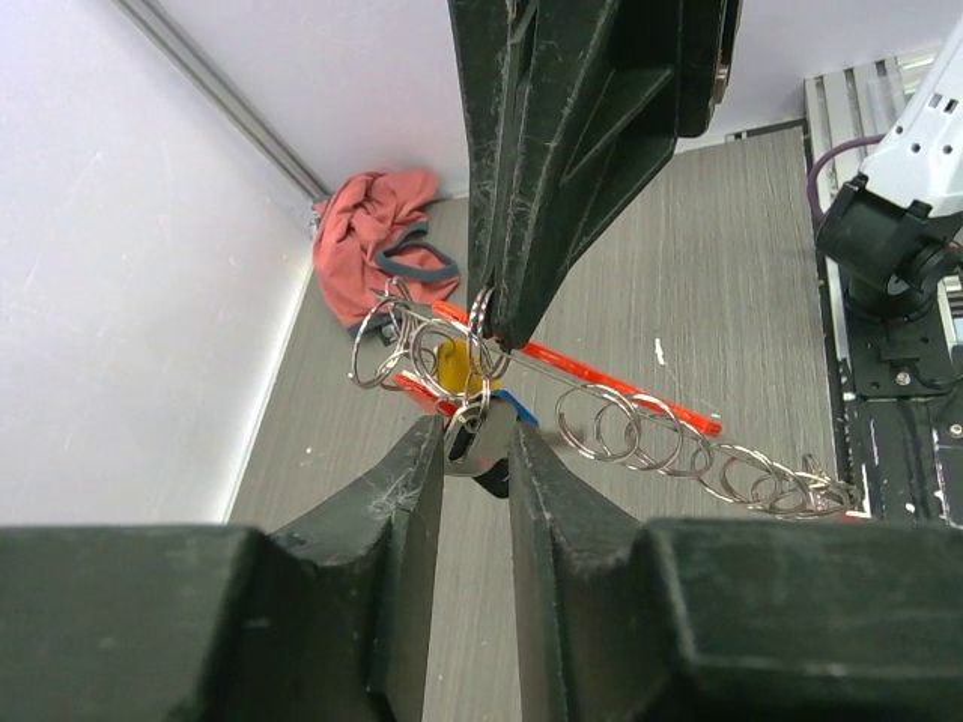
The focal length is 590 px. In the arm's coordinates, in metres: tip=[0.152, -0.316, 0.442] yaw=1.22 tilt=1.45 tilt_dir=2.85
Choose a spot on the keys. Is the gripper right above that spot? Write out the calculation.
Keys: pixel (471, 387)
Where the gripper would land: (473, 431)
Offset right in the image ≈ 0.002 m
Offset up in the image ≈ 0.009 m
Image right, in the arm's axes = (cos(yaw), sin(yaw)) = (cos(1.22), sin(1.22)) = (0.344, 0.939)
Image up, in the arm's axes = (-sin(yaw), cos(yaw)) = (-0.939, 0.344)
Move = offset right × image right + offset up × image up = 0.002 × (0.344, 0.939) + 0.009 × (-0.939, 0.344) = (-0.008, 0.005) m
New position = tip + move = (0.152, -0.316) + (-0.008, 0.005) = (0.144, -0.311) m
Distance to move = √((-0.008)² + 0.005²) = 0.009 m
Lined up (within 0.02 m)? 0.009 < 0.02, so yes
